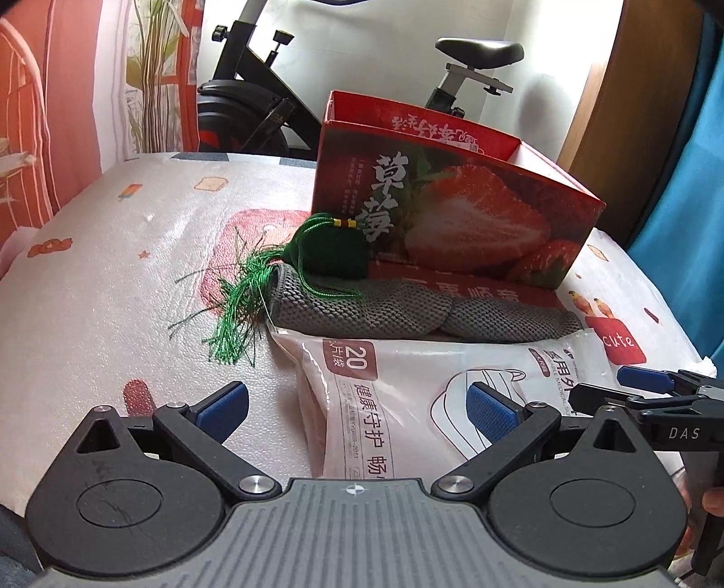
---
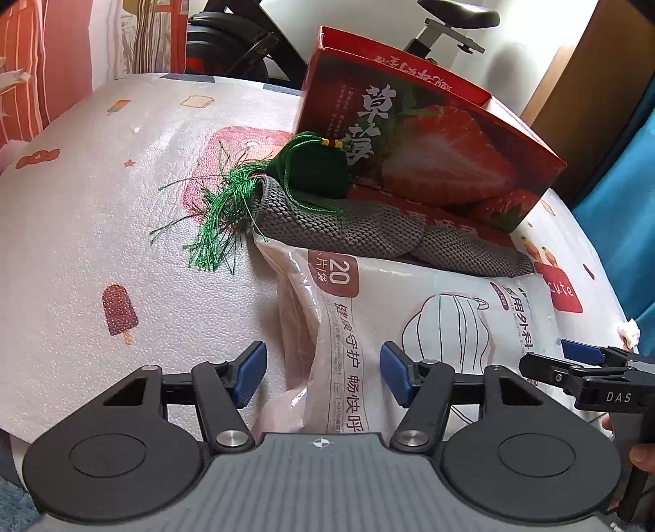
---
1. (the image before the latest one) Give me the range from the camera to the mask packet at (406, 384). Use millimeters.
around 190 millimeters
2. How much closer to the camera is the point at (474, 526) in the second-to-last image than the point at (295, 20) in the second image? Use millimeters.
779 millimeters
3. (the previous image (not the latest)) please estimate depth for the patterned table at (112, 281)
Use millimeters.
around 243 millimeters
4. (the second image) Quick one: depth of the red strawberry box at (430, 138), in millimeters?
around 263 millimeters
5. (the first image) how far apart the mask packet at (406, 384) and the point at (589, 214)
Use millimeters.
around 288 millimeters
